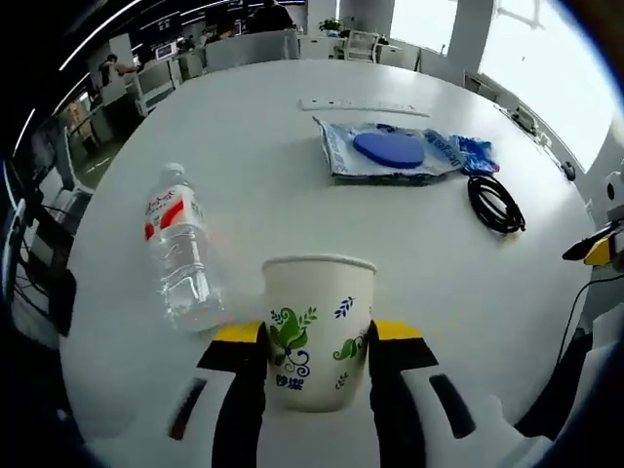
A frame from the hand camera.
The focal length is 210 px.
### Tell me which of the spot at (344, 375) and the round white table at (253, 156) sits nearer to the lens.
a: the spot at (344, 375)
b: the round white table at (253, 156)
a

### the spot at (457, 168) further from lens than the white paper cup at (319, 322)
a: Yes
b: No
a

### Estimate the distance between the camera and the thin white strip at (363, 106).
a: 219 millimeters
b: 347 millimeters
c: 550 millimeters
b

